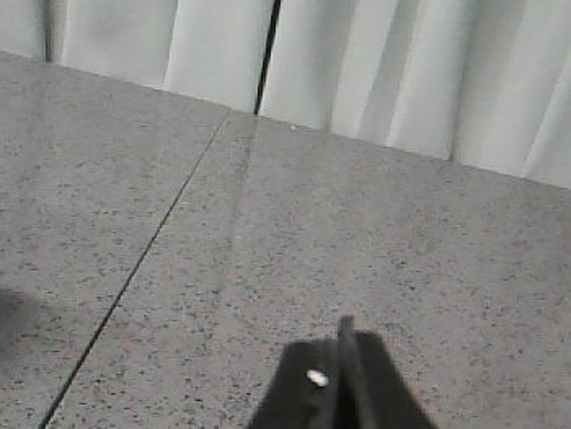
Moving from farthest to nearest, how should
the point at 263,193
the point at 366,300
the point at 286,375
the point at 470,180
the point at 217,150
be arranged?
the point at 470,180 → the point at 217,150 → the point at 263,193 → the point at 366,300 → the point at 286,375

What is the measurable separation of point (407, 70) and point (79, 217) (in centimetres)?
33.6

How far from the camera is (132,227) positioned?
0.532m

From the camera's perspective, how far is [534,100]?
0.720 meters

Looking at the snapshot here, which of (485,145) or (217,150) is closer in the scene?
(217,150)

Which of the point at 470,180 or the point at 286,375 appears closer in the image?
the point at 286,375

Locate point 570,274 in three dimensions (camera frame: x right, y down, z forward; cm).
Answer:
(21.3, 4.5, 59.7)

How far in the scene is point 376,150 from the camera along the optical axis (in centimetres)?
73.5

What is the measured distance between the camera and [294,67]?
0.720 m

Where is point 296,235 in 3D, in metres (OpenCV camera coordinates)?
(0.008, 0.015, 0.567)

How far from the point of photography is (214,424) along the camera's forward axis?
38.8 centimetres

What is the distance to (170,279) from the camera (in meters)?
0.488

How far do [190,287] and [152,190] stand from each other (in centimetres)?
12.2

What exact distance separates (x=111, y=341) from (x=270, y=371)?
0.084 meters

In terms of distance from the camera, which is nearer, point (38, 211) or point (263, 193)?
point (38, 211)

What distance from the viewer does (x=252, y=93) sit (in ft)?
2.432

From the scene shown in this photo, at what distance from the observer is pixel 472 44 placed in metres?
0.700

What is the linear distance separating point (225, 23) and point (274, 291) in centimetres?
30.5

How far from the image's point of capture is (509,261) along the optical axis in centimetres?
59.7

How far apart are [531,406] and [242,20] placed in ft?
1.367

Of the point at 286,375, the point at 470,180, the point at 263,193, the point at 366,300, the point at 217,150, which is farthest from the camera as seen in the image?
the point at 470,180

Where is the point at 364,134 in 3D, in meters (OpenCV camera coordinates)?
(0.075, -0.075, 0.752)

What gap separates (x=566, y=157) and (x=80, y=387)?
515 mm
